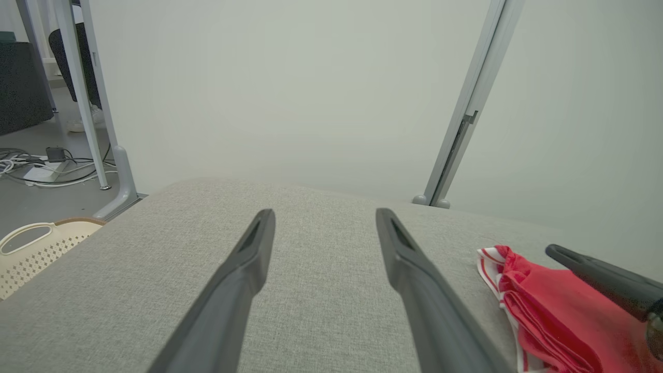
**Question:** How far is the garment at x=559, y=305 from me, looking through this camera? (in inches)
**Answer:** 8.0in.

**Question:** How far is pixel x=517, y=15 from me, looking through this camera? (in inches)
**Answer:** 20.6in.

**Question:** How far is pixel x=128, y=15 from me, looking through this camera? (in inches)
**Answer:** 22.9in.

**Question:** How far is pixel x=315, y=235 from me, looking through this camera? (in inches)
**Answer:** 12.1in.

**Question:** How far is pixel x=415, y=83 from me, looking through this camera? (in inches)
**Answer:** 24.1in.

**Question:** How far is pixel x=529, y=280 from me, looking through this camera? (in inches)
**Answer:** 8.9in.

